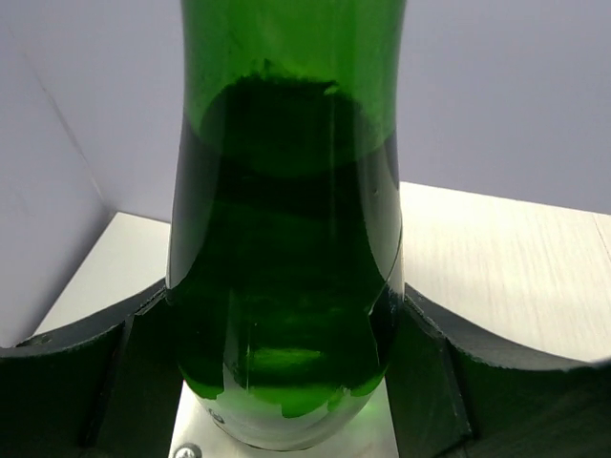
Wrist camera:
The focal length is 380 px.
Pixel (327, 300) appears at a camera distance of 3.4 inches.
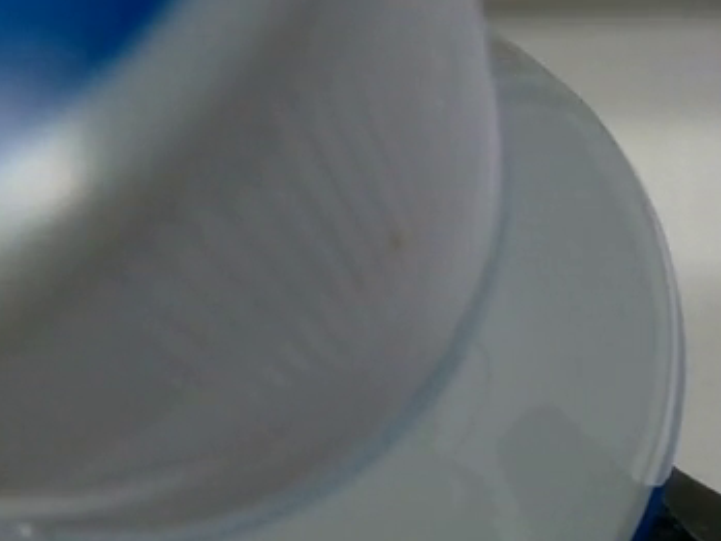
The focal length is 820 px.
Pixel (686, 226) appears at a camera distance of 12.4 inches.
